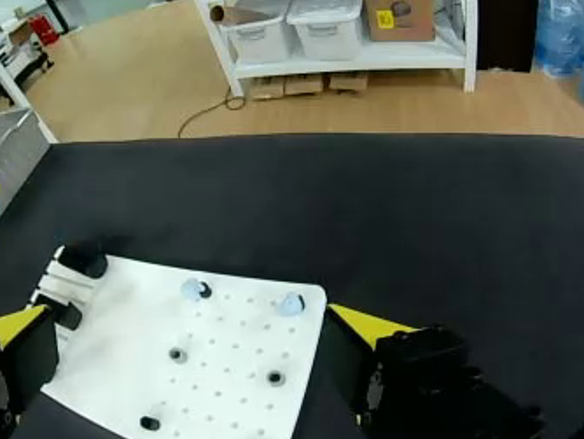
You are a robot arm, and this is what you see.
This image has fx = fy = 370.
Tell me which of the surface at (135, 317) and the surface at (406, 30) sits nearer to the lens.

The surface at (135, 317)

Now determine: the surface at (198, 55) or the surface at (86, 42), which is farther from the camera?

The surface at (86, 42)

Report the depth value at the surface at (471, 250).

About 285 mm

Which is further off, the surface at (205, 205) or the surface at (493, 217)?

The surface at (205, 205)

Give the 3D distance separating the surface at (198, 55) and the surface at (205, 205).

About 2173 mm

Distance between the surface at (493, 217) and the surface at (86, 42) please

About 3949 mm

